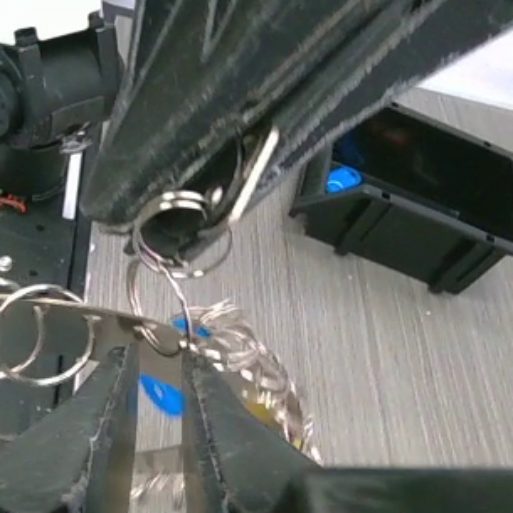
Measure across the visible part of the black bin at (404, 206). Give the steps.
Real size ≈ 13.1 cm
Edges: (393, 270), (449, 127)
Apparent size = √((449 − 393)² + (270 − 127)²) = 154 px
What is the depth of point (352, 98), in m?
0.11
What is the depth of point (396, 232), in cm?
52.0
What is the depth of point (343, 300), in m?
0.53
